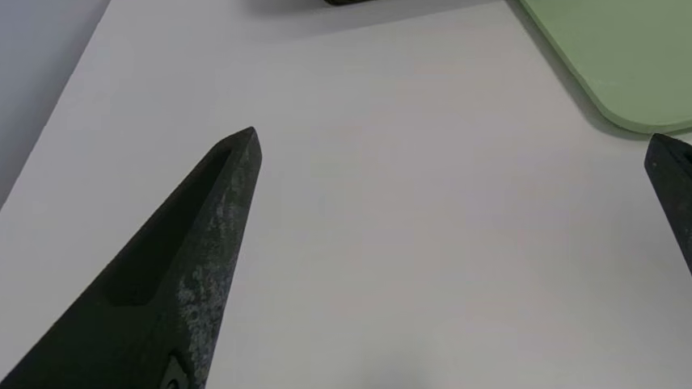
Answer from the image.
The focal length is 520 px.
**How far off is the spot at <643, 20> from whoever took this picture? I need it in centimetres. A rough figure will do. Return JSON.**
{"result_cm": 40}

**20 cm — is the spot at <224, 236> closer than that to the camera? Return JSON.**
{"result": true}

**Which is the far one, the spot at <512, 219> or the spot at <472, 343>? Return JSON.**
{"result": "spot at <512, 219>"}

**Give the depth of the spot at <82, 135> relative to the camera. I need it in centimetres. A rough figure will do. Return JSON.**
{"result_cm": 45}

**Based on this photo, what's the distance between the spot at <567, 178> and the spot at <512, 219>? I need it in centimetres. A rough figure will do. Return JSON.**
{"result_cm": 5}

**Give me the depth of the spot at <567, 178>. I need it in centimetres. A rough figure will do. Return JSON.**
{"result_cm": 31}

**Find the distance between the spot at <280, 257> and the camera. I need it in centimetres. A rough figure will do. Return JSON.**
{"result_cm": 32}

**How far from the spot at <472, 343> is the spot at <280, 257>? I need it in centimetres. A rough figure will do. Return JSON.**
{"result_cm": 12}

